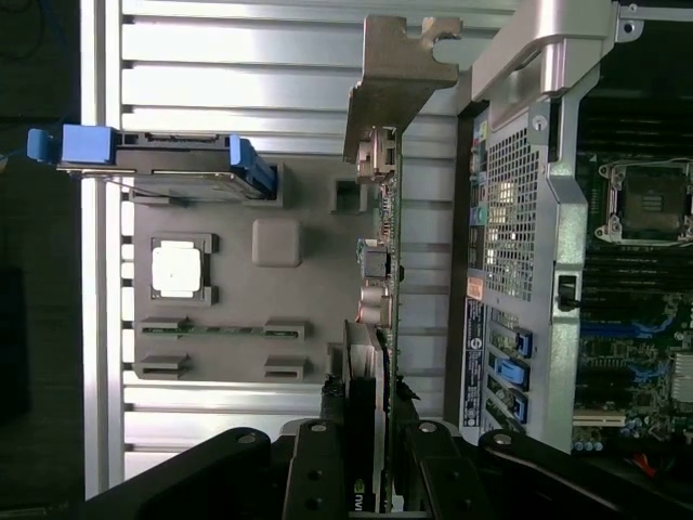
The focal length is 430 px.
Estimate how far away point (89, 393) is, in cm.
40.3
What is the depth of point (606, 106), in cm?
37.4
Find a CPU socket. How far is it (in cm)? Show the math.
Pixel: (648, 206)
Endpoints: (643, 161), (643, 245)
Size in pixels = 245 − 161 = 84 px
Physical size ≈ 7.5 cm
Distance = focal length × physical size / size in pixels = 430 × 7.5 / 84 = 38.4 cm
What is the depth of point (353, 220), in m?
0.39
